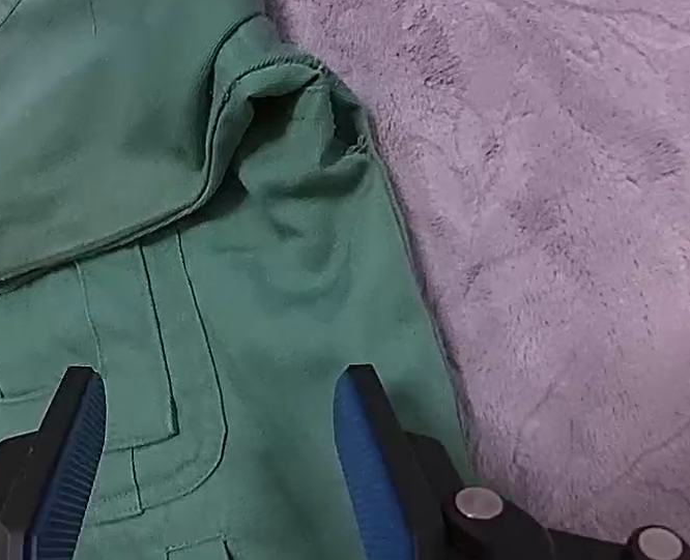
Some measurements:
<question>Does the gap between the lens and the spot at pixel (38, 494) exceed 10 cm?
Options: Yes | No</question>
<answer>No</answer>
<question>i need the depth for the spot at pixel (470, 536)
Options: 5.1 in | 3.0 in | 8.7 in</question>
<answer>3.0 in</answer>
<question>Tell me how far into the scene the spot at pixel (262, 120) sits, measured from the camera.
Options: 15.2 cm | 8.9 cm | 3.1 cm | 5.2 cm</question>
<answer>15.2 cm</answer>
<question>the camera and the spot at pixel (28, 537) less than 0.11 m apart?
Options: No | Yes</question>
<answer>Yes</answer>
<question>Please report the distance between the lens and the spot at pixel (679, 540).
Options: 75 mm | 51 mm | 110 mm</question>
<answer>75 mm</answer>
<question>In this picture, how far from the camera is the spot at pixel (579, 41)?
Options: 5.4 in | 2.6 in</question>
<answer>5.4 in</answer>
